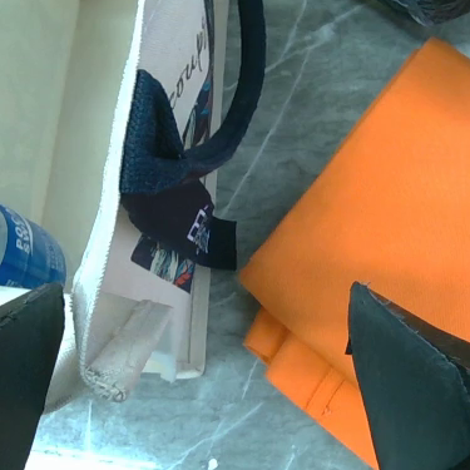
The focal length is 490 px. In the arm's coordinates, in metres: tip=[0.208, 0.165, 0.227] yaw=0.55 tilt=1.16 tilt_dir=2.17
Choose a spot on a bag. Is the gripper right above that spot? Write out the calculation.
Bag: pixel (148, 177)
Going straight down, the gripper lands at: (243, 343)
Gap right in the picture ≈ -0.014 m
Gap up in the picture ≈ 0.032 m
Picture right, in the arm's axes = (cos(yaw), sin(yaw)) = (cos(0.55), sin(0.55)) = (0.853, 0.523)
Picture up, in the arm's axes = (-sin(yaw), cos(yaw)) = (-0.523, 0.853)
Move = gap right × picture right + gap up × picture up = -0.014 × (0.853, 0.523) + 0.032 × (-0.523, 0.853) = (-0.029, 0.020) m
Goal = tip + move = (0.208, 0.165) + (-0.029, 0.020) = (0.179, 0.185) m
Distance to move = √((-0.029)² + 0.020²) = 0.035 m
Lined up (within 0.02 m)? 0.035 ≥ 0.02, so no
